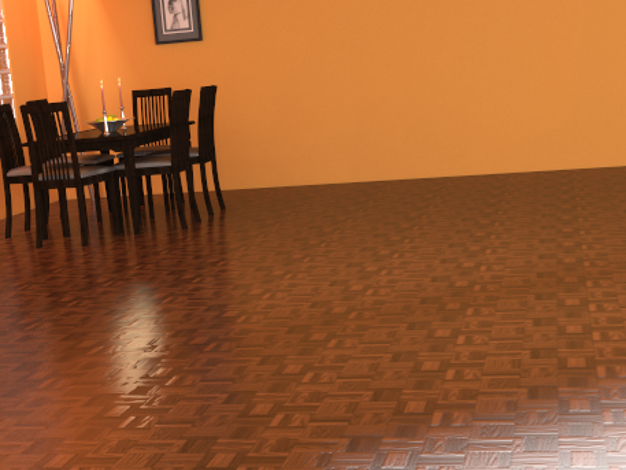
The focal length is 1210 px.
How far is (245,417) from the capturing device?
3226 mm

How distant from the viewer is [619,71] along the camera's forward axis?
28.0 feet

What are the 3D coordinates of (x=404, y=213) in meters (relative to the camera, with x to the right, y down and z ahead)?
(0.53, -0.12, 7.07)

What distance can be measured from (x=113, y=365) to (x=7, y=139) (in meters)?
3.84

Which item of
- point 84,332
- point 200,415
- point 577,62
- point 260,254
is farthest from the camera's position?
point 577,62

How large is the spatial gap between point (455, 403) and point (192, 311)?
1.71m

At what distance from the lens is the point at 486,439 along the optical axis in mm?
2901

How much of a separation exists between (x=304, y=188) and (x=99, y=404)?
5473mm

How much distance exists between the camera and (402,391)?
337cm

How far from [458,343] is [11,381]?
1.42m

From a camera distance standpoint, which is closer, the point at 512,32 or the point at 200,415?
the point at 200,415

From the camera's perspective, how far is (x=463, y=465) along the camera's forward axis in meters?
2.73

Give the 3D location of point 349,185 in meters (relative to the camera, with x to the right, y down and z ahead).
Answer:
(0.26, -0.35, 8.78)

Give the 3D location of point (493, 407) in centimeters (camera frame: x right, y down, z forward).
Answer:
(47, 45, 315)

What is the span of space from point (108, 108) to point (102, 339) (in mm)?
5165

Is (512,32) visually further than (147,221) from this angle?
Yes

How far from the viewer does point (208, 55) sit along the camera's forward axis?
29.6 ft

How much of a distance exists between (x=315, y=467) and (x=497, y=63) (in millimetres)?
6261

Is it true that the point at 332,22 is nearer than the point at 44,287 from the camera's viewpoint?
No

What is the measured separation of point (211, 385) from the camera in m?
3.57

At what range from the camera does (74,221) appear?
26.1 ft

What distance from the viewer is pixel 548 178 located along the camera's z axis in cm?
820

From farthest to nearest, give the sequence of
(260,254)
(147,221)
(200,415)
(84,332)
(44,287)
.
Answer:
(147,221), (260,254), (44,287), (84,332), (200,415)
